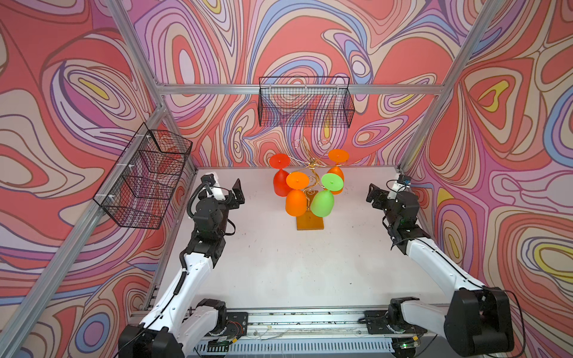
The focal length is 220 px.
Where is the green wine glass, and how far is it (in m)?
(322, 202), 0.804 m
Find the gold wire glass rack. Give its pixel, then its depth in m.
(308, 221), 1.001 m
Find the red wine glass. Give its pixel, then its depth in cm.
(280, 160), 78.7 cm
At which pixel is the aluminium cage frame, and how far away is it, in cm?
(56, 271), 49.5 cm
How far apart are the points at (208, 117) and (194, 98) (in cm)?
10.1
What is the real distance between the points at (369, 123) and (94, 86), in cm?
107.2
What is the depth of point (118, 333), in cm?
70.0
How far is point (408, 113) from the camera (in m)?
1.046
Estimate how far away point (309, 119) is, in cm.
107.4
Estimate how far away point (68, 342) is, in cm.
54.4
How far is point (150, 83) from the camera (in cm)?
87.7
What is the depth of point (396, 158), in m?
1.267
